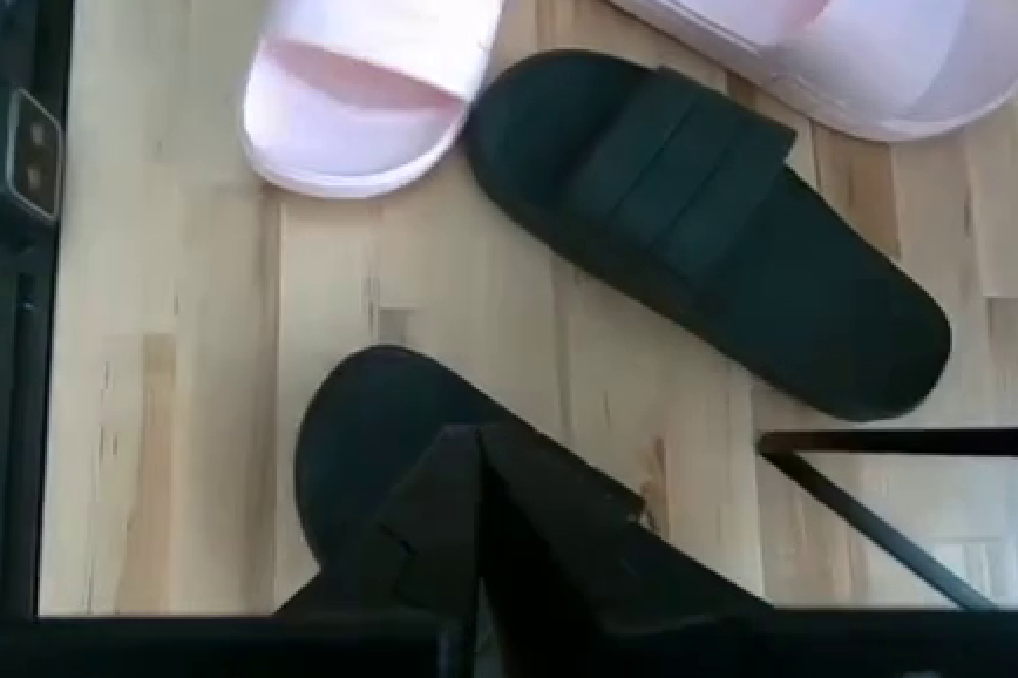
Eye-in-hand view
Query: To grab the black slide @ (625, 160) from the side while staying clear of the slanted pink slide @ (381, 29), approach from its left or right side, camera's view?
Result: Right.
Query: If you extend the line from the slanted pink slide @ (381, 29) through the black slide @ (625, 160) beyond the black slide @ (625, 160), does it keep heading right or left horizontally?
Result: Right.
